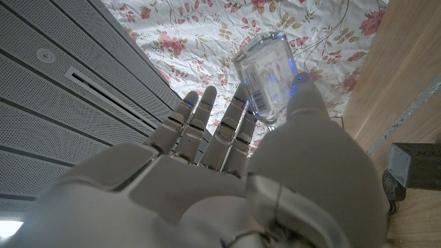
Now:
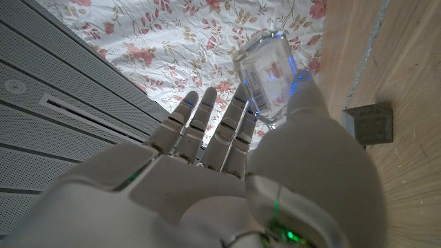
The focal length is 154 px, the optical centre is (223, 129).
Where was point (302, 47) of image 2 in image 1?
[341, 62]
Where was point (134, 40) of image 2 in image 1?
[168, 28]
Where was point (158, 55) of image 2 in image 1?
[188, 47]
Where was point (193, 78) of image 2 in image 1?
[220, 76]
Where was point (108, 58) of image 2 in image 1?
[138, 42]
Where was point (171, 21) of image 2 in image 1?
[210, 15]
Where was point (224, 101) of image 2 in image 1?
hidden
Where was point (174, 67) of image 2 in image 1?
[202, 62]
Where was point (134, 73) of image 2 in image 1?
[161, 61]
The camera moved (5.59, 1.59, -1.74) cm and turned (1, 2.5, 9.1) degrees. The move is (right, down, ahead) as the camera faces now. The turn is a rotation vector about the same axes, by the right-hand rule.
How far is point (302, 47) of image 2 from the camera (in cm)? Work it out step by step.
In image 1: (341, 62)
Lens distortion: small, but non-square pixels can throw off triangulation
Estimated depth ≈ 57.5 cm
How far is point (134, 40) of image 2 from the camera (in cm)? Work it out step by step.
In image 1: (168, 28)
Lens distortion: small, but non-square pixels can throw off triangulation
Estimated depth ≈ 58.3 cm
